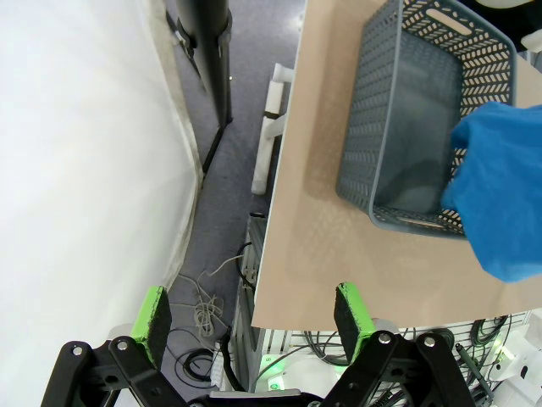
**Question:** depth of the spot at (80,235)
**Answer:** I'd estimate 38.0 centimeters.

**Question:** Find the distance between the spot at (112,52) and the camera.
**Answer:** I'd estimate 56.3 centimeters.

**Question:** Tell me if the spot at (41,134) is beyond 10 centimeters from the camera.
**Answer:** yes

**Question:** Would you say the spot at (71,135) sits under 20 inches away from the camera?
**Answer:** yes

